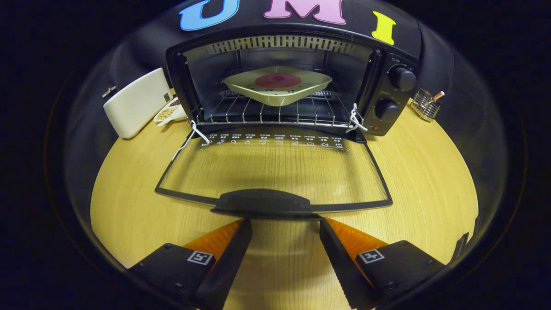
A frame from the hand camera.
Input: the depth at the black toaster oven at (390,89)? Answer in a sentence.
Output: As far as I can tell, the black toaster oven at (390,89) is 5 inches from the camera.
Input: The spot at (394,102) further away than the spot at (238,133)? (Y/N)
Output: N.
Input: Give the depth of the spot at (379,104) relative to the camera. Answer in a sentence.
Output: The distance between the camera and the spot at (379,104) comes out to 6 inches.
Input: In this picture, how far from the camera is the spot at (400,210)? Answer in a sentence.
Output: Measured from the camera, the spot at (400,210) is 5 inches away.
